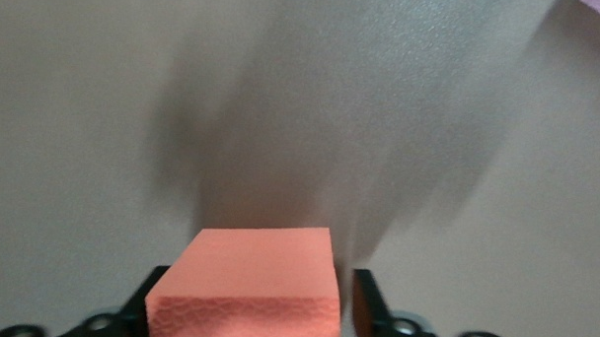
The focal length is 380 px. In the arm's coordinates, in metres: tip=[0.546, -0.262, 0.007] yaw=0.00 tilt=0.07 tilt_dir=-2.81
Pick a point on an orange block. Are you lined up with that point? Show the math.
Orange block: pixel (243, 309)
Where the gripper would land: (263, 295)
Gap right in the image ≈ 0.001 m
Gap up in the image ≈ 0.020 m (as if seen from straight overhead; perspective puts the point's pixel below the landing spot)
Image right, in the arm's axes = (cos(yaw), sin(yaw)) = (cos(0.00), sin(0.00)) = (1.000, 0.000)
Image up, in the arm's axes = (-sin(yaw), cos(yaw)) = (0.000, 1.000)
Move = gap right × image right + gap up × image up = 0.001 × (1.000, 0.000) + 0.020 × (0.000, 1.000) = (0.001, 0.020) m
New position = tip + move = (0.546, -0.262) + (0.001, 0.020) = (0.547, -0.242) m
Length of the move = √(0.001² + 0.020²) = 0.02002 m
Lined up (within 0.02 m)? 0.02002 ≥ 0.02, so no
